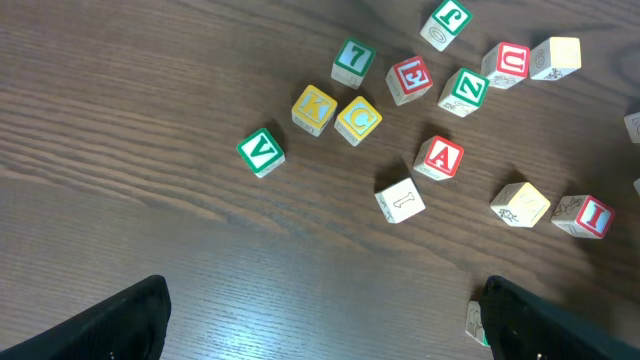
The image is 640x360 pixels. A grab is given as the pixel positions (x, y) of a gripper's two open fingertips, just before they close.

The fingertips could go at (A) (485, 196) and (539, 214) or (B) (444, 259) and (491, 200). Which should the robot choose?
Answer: A

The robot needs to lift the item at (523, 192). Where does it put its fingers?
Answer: [[491, 239], [537, 177]]

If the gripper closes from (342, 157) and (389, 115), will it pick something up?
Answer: Yes

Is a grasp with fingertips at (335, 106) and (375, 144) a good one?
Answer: No

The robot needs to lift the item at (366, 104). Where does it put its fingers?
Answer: [[351, 97], [360, 154]]

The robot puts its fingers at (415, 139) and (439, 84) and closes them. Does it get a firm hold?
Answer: No

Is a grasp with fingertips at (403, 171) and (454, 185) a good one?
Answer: No

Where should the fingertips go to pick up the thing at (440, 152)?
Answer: [[408, 148], [457, 173]]

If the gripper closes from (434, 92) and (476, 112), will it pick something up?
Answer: Yes

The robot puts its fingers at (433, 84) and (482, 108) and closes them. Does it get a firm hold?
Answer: Yes

